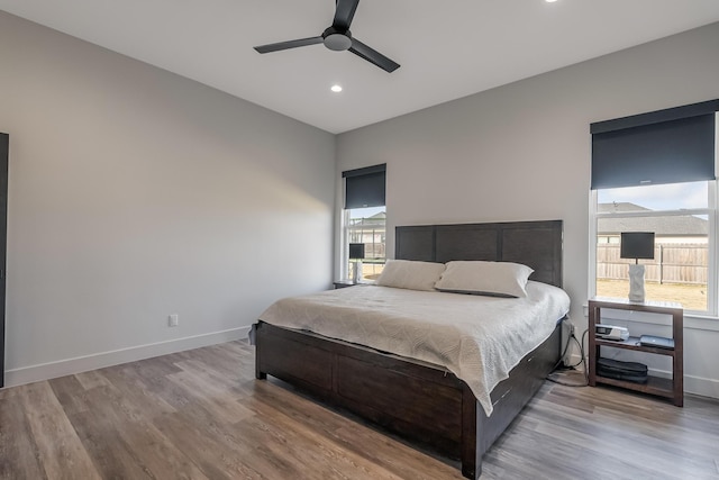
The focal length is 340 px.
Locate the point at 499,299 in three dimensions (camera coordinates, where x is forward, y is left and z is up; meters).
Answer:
(3.00, -1.23, -0.52)

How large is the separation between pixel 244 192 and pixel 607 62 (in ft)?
13.5

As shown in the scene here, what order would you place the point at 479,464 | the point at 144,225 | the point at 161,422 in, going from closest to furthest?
the point at 479,464
the point at 161,422
the point at 144,225

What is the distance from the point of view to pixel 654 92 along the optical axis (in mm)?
3012

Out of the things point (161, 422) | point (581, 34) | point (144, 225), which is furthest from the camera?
point (144, 225)

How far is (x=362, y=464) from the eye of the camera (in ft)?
6.13

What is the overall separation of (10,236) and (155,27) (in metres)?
2.09

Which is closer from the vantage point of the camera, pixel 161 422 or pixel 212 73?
pixel 161 422

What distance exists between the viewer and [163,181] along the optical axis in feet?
11.9

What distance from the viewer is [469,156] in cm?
414

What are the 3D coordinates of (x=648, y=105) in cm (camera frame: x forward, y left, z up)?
(304, -258, 120)

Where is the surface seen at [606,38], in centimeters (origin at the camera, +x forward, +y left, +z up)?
(295, -213, 174)

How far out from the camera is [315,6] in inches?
102

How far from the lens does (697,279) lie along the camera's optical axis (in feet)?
9.50

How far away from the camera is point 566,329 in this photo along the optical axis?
3391 mm

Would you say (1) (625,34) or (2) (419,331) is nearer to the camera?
(2) (419,331)

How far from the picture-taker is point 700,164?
9.41ft

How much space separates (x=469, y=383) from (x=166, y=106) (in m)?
3.90

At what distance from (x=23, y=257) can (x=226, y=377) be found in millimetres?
1933

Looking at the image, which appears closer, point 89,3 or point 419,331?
point 419,331

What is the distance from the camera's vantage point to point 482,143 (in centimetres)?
403

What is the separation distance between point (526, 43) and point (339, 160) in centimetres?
316

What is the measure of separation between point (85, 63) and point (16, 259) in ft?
6.01
